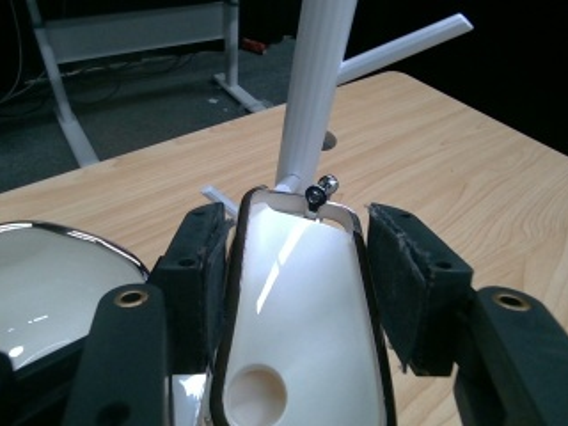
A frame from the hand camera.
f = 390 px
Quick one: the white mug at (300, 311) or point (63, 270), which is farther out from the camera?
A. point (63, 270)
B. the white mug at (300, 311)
A.
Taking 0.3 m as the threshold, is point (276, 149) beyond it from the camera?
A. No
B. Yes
B.
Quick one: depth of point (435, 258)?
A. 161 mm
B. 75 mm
B.
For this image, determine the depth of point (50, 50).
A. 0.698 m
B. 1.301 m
B.
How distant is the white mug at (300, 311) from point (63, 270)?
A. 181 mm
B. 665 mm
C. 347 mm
A.
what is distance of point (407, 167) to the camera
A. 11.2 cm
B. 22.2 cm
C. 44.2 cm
C.
